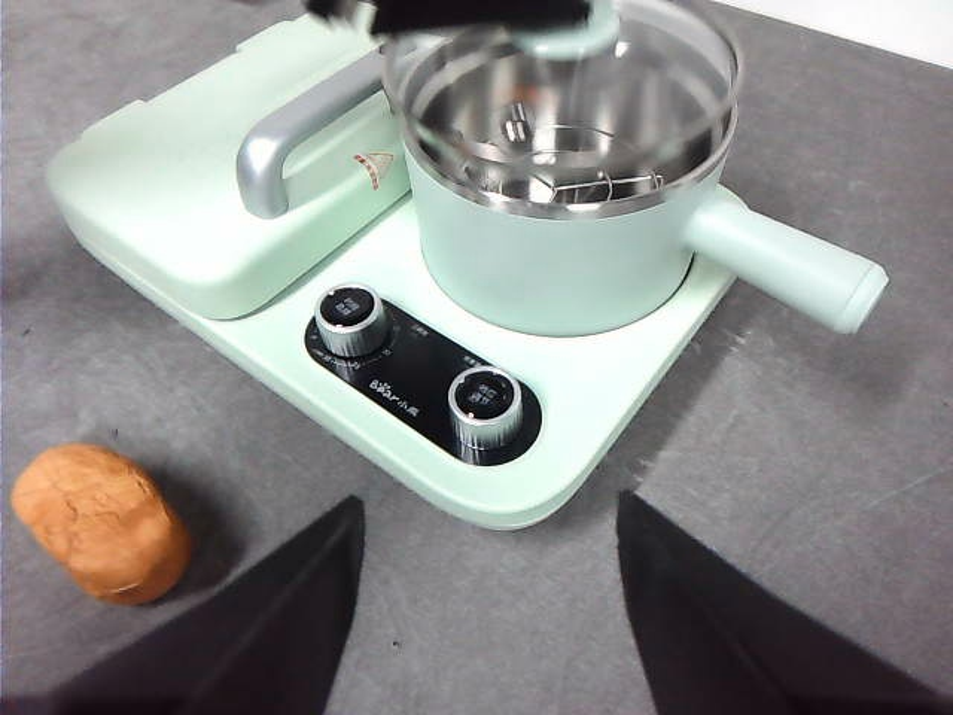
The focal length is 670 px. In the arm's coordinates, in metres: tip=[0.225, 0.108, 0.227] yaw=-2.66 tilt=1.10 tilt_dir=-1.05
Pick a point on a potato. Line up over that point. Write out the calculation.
Potato: at (87, 502)
Going straight down, the gripper lands: below the image
Offset right in the image: about -0.190 m
Offset up in the image: about 0.092 m
Image right, in the arm's axes = (cos(yaw), sin(yaw)) = (cos(-2.66), sin(-2.66)) = (-0.886, -0.463)
Image up, in the arm's axes = (-sin(yaw), cos(yaw)) = (0.463, -0.886)
Move = offset right * image right + offset up * image up = -0.190 * (-0.886, -0.463) + 0.092 * (0.463, -0.886) = (0.211, 0.006) m
New position = tip + move = (0.225, 0.108) + (0.211, 0.006) = (0.436, 0.114) m
Length of the move = sqrt(0.211^2 + 0.006^2) = 0.211 m
Lined up before the move (within 0.02 m)? 0.211 >= 0.02, so no
